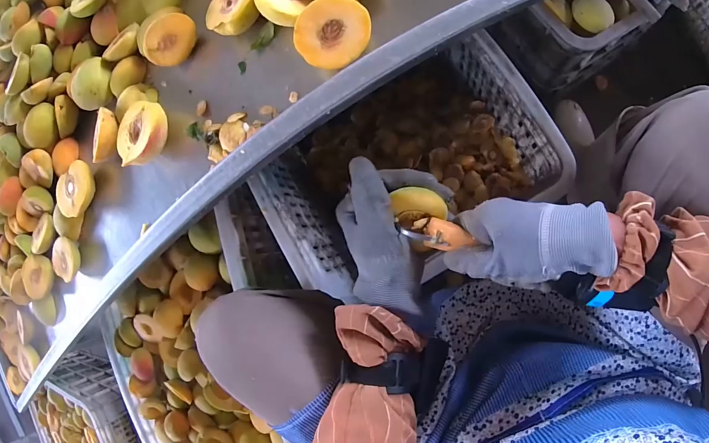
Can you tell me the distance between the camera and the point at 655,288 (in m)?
0.19

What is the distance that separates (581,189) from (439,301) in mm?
311

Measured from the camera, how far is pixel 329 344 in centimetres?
32.2

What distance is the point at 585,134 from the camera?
53.4 centimetres

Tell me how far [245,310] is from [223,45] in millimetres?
261

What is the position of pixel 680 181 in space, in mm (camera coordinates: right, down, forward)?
(254, -36, 200)

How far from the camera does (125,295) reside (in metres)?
0.53

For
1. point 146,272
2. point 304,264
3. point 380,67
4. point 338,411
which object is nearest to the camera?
point 380,67

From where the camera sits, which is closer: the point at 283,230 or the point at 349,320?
the point at 349,320

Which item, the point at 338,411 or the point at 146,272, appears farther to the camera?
the point at 146,272

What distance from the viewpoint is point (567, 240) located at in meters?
0.21

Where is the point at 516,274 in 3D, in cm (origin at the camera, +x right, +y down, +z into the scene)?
(11.4, 3.7, 23.9)

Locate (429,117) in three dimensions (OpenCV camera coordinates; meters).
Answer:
(0.119, -0.171, 0.570)

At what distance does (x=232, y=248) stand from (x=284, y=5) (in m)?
0.32

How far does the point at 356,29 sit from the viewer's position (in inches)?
10.18

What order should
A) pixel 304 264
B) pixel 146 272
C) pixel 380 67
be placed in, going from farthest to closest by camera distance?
1. pixel 146 272
2. pixel 304 264
3. pixel 380 67

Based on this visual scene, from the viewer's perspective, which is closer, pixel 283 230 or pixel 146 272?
pixel 283 230

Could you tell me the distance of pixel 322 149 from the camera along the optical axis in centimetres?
69.5

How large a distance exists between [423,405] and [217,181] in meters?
0.28

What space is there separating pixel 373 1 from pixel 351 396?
0.35 meters

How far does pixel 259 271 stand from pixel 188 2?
39.8 cm

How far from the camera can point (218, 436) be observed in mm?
487

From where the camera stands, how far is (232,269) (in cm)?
46.8
